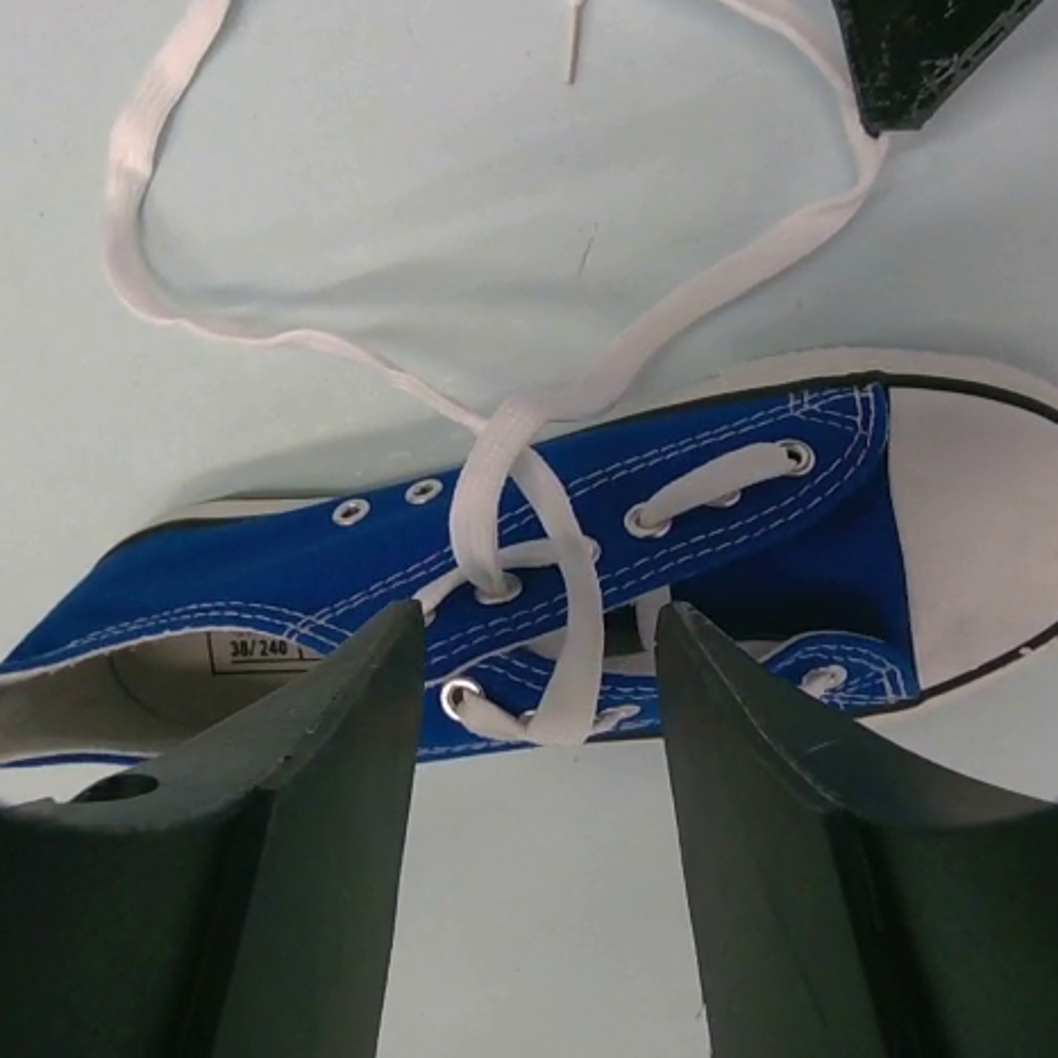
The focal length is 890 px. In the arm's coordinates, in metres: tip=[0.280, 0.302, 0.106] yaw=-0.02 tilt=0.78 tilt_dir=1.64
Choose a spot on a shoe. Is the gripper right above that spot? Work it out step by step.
Shoe: pixel (893, 523)
Going straight down, the gripper lands at: (546, 597)
Error right in the image ≈ 0.071 m
Error up in the image ≈ 0.012 m
Image right, in the arm's axes = (cos(yaw), sin(yaw)) = (cos(-0.02), sin(-0.02)) = (1.000, -0.020)
Image up, in the arm's axes = (-sin(yaw), cos(yaw)) = (0.020, 1.000)
Move = error right · image right + error up · image up = 0.071 · (1.000, -0.020) + 0.012 · (0.020, 1.000) = (0.071, 0.011) m
Target = tip + move = (0.280, 0.302) + (0.071, 0.011) = (0.351, 0.313) m
Length of the move = √(0.071² + 0.011²) = 0.072 m
Lined up (within 0.02 m)? 0.072 ≥ 0.02, so no
